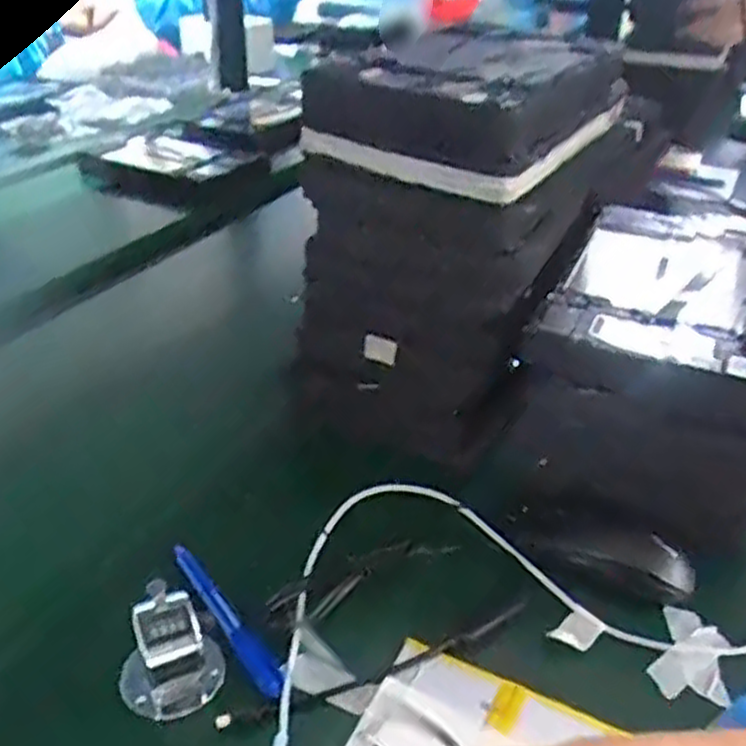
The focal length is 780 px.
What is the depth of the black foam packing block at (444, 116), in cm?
56.0
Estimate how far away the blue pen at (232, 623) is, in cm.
45.6
